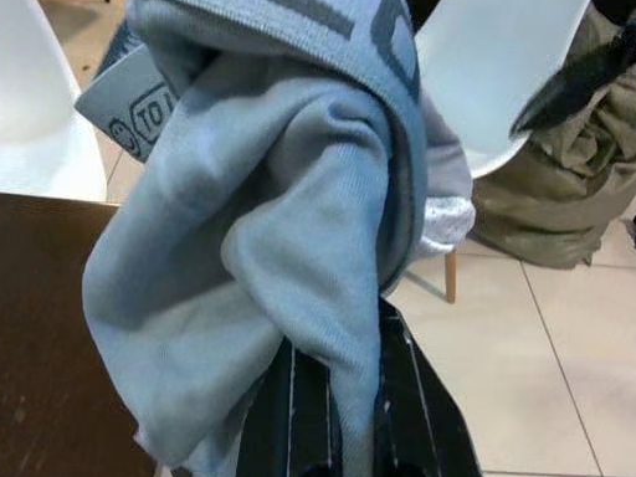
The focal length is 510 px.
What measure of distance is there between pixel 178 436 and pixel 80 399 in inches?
6.71

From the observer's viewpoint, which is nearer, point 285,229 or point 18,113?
point 285,229

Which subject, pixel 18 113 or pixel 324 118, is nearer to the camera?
pixel 324 118

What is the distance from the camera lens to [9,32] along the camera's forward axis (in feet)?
2.46

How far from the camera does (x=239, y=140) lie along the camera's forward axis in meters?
0.09

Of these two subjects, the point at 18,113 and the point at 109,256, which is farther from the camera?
the point at 18,113

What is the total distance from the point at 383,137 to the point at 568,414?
3.642ft

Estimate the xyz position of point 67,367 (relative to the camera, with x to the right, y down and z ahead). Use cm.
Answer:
(-13.4, 6.9, 26.4)

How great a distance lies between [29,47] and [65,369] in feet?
2.28

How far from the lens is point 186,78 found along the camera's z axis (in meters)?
0.10

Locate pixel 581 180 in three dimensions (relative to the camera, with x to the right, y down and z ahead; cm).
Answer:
(58.3, -12.7, 111.4)

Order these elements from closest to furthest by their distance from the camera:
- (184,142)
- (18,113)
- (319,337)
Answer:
(319,337)
(184,142)
(18,113)

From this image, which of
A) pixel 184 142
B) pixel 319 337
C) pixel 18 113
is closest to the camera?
pixel 319 337

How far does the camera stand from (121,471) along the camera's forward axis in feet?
0.76

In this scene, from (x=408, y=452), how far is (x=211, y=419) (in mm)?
57

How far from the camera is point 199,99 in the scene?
0.10 metres

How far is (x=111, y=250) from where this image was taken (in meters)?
0.12

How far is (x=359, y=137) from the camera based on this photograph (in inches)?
3.10

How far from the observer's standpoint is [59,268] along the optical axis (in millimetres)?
309

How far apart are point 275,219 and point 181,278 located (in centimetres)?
4.2

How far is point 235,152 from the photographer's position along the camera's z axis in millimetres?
89

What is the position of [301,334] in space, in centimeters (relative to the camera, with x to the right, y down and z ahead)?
(-0.2, 1.4, 7.3)

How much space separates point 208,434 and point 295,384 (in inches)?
2.12
